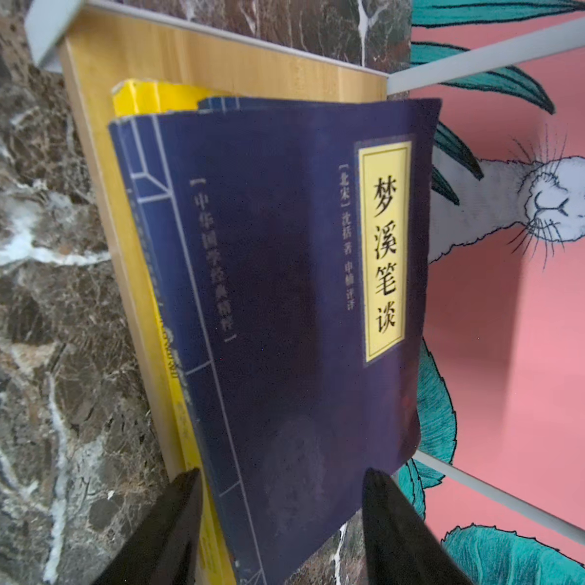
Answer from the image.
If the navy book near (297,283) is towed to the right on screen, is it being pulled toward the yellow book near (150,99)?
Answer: no
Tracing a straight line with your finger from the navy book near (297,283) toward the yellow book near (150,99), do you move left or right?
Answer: left
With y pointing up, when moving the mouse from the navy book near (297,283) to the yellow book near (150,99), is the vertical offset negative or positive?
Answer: positive
